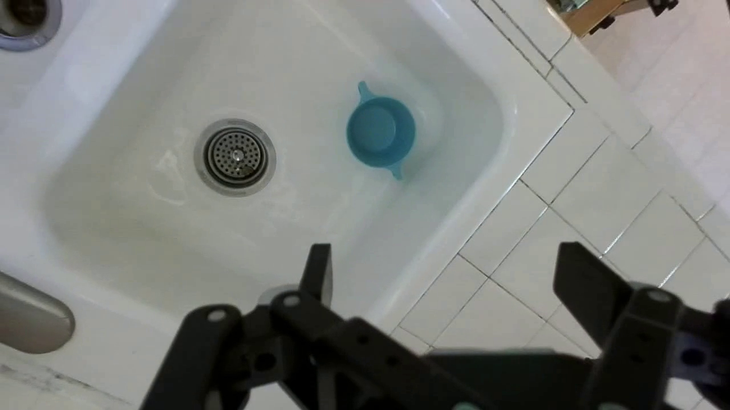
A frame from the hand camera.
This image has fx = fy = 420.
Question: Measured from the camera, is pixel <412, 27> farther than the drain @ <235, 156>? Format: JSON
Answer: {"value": false}

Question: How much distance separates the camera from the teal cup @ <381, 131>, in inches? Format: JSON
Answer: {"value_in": 24.4}

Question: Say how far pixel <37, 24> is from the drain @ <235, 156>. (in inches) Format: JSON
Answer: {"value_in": 11.1}

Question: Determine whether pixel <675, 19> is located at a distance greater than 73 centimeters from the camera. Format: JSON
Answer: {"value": true}

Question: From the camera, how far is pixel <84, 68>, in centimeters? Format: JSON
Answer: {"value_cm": 39.4}

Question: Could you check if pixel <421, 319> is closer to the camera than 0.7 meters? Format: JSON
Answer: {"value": true}

